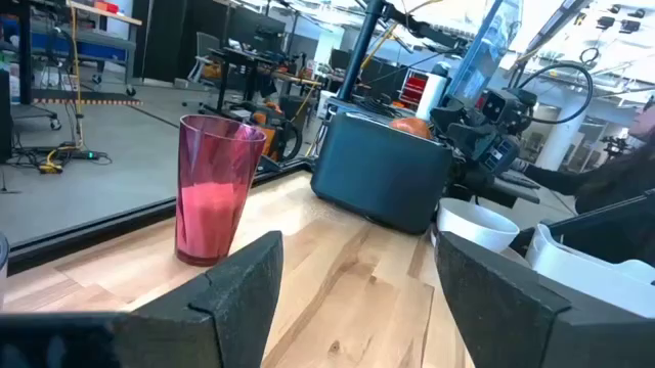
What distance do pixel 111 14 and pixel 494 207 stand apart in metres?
5.040

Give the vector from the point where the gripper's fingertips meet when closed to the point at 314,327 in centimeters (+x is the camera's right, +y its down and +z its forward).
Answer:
(-2.6, 12.3, 22.6)

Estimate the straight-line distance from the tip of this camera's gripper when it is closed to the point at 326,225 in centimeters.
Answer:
46.1

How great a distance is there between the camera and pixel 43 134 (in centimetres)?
273.7

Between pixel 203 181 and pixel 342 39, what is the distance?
5093 mm

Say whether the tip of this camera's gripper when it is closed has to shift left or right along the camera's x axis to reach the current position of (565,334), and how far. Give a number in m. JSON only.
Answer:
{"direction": "right", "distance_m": 0.030}

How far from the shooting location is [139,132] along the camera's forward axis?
342.3cm

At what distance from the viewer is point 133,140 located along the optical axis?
316.9 cm

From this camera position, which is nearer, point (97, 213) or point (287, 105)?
point (97, 213)

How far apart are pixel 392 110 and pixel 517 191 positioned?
54.2 centimetres

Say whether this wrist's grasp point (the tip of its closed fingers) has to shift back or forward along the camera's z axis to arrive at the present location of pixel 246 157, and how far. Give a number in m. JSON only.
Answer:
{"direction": "forward", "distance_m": 0.231}

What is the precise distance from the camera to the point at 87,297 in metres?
0.294

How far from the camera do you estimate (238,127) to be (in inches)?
15.14

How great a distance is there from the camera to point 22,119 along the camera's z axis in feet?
9.126

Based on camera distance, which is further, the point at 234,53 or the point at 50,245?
the point at 234,53

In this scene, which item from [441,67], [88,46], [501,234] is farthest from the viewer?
[88,46]

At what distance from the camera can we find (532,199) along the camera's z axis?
3.480ft

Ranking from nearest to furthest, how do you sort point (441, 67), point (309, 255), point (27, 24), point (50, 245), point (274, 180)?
1. point (50, 245)
2. point (309, 255)
3. point (274, 180)
4. point (441, 67)
5. point (27, 24)

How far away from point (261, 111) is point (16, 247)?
124.26 inches

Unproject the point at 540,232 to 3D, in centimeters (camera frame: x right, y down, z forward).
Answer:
(40.1, 8.6, 62.7)

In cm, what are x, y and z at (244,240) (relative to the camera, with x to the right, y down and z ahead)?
(-11.8, 7.3, 45.4)

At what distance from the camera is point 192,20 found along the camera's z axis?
5239mm

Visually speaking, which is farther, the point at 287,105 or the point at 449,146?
the point at 287,105

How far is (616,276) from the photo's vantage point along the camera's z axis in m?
0.517

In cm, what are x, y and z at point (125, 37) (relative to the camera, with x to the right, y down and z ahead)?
(-285.9, -209.7, 457.8)

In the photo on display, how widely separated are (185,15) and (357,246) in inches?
235.09

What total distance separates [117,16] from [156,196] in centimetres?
332.4
